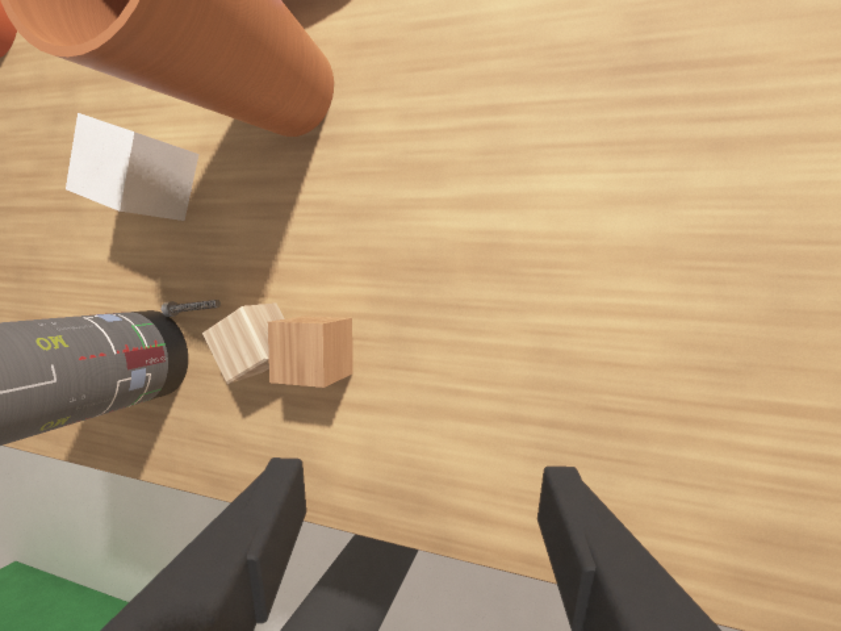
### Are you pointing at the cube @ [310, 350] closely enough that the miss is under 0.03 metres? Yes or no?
No

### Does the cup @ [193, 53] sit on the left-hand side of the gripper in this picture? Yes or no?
Yes

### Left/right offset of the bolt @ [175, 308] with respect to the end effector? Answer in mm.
Left by 153 millimetres

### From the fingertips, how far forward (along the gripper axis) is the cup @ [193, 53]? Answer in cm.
7.1 centimetres

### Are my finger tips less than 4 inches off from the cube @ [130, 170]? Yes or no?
No

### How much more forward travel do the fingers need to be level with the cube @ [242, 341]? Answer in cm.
11.0 centimetres

